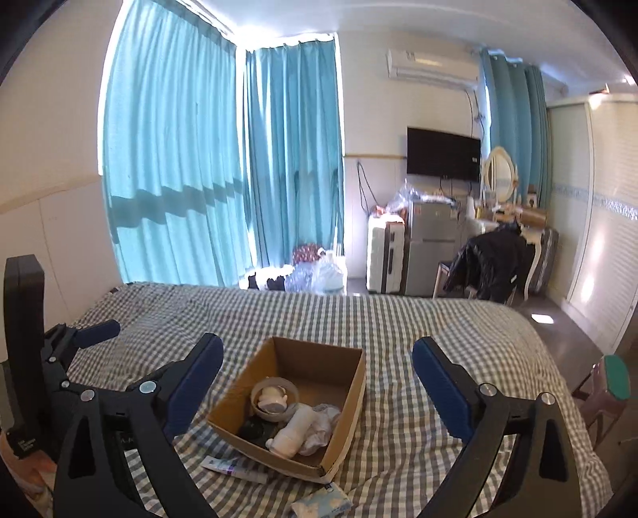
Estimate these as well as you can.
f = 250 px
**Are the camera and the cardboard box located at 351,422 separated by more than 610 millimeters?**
No.

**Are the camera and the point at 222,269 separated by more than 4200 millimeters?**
No.

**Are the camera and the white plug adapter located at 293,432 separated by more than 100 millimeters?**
Yes.

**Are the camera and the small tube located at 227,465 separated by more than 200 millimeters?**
Yes.

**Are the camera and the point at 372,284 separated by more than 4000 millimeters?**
No.

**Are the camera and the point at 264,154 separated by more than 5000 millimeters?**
No.

